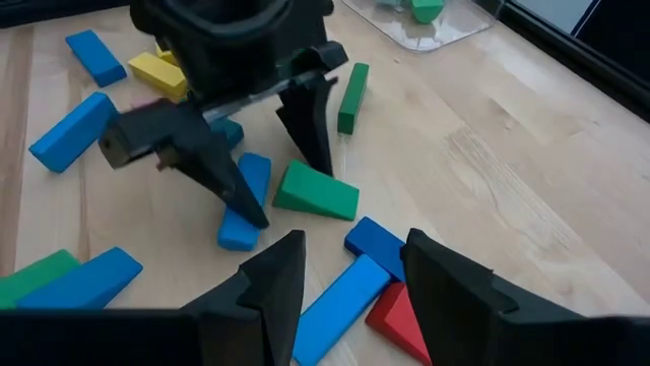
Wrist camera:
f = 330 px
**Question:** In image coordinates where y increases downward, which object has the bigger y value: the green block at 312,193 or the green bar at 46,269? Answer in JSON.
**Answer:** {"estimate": "the green bar"}

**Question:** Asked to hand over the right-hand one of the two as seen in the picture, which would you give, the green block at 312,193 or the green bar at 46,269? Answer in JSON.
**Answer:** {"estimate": "the green block"}

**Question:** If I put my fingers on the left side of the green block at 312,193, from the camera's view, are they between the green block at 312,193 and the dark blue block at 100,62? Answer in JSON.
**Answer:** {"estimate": "yes"}

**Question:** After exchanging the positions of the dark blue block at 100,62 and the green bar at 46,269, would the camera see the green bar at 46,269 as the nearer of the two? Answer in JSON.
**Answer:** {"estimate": "no"}

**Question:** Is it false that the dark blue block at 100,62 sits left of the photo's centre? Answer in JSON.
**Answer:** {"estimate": "no"}

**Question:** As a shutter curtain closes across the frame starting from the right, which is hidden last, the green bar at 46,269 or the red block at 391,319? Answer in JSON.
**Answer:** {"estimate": "the green bar"}

